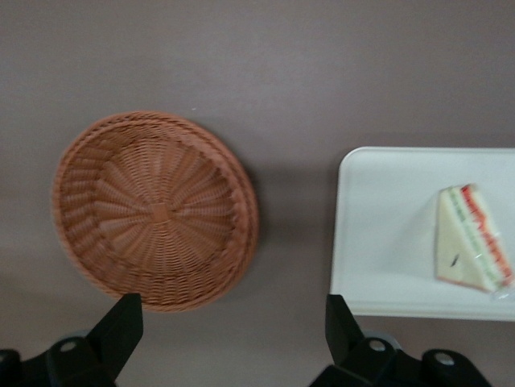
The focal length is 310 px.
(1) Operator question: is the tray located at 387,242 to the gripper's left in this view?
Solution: Nope
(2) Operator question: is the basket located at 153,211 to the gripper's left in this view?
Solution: Yep
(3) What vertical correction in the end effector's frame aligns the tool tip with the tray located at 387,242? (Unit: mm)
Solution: Down by 66 mm
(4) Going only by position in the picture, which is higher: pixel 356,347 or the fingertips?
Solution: The fingertips
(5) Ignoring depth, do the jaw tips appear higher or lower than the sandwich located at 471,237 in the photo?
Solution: Lower
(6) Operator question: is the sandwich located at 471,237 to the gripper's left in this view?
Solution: Nope
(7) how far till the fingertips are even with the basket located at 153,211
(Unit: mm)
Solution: Roughly 315 mm
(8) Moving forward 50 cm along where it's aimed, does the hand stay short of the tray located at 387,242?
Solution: Nope
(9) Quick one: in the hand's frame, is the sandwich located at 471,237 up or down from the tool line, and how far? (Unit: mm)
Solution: Down by 43 mm
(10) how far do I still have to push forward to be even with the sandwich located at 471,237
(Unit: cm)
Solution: Roughly 25 cm
